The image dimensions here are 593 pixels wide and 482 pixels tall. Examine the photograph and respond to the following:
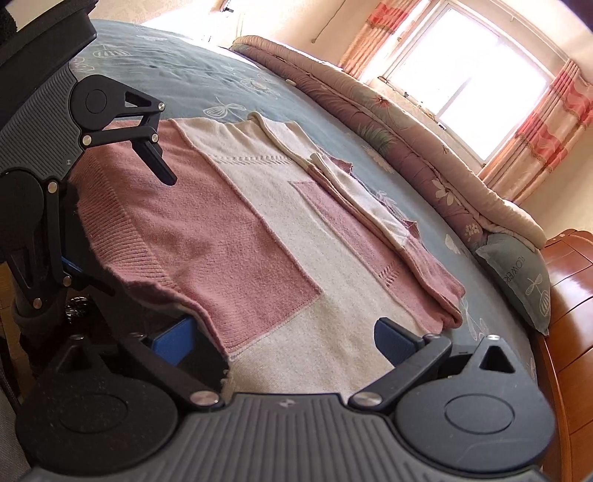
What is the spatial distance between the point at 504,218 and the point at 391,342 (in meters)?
1.076

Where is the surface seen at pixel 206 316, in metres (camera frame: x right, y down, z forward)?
(-0.040, 0.031, 0.134)

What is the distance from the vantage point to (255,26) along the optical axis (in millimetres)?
1671

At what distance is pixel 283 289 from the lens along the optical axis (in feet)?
0.763

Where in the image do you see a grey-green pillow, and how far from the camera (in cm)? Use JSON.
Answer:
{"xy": [519, 274], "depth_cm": 69.6}

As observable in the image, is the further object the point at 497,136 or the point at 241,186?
the point at 497,136

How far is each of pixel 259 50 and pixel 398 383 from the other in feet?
5.465

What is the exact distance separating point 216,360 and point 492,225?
44.19 inches

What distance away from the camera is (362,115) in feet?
3.396

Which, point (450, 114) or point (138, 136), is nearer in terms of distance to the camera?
point (138, 136)

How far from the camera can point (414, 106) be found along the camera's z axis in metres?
2.185

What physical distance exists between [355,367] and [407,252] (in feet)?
0.759

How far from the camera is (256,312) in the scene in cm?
20.1

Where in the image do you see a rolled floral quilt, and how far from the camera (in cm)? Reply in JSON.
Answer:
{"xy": [400, 148], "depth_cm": 98.0}

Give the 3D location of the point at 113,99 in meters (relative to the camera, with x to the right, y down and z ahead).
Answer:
(-0.123, -0.111, 0.144)

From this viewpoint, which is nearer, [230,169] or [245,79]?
[230,169]

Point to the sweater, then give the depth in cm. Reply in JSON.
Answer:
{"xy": [282, 237], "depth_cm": 27.2}

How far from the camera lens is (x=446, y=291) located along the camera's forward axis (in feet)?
1.340

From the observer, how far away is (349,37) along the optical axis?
219.3 centimetres

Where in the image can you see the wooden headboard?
(571, 297)

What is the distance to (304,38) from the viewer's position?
2099mm

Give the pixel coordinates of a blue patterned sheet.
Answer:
(208,74)
